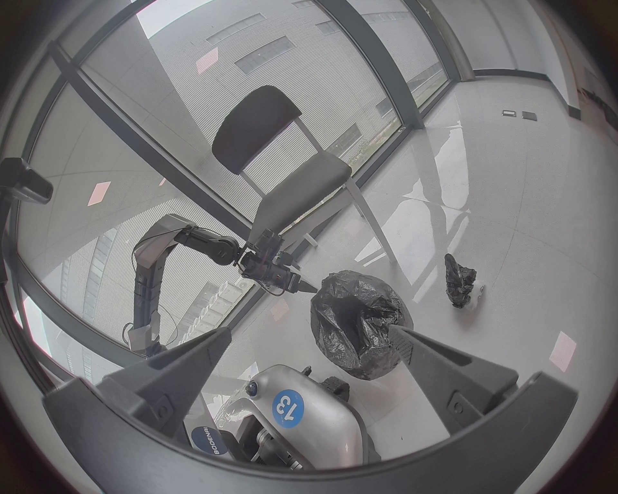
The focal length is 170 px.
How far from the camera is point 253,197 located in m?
0.885

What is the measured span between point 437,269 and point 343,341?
0.429 meters

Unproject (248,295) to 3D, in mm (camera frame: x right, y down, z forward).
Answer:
(-414, 325, 1089)

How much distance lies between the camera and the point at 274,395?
0.341 metres

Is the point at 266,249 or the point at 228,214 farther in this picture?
the point at 228,214

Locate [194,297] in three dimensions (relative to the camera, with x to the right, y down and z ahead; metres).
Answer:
(-0.741, 0.324, 0.941)

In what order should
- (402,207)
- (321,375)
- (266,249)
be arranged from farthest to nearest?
(402,207) > (321,375) > (266,249)

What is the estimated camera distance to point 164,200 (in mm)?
648

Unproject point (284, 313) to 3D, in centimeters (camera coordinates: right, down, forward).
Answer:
(-13.1, 35.8, 87.1)

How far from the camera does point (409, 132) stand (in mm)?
1045

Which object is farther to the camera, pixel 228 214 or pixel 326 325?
pixel 228 214

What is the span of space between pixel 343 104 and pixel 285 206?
3.095 feet

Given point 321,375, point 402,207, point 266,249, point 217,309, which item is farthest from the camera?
point 217,309

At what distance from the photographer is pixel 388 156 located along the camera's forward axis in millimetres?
1061

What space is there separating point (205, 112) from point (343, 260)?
103.0 cm

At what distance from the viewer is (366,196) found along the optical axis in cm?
98.2

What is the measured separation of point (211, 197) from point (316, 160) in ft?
1.559

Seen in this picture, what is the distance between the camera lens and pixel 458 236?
490 millimetres

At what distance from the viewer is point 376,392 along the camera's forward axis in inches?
15.66

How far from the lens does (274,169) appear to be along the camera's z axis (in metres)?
0.831

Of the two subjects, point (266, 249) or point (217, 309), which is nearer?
point (266, 249)

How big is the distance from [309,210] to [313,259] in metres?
0.539

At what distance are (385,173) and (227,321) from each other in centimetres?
147.6
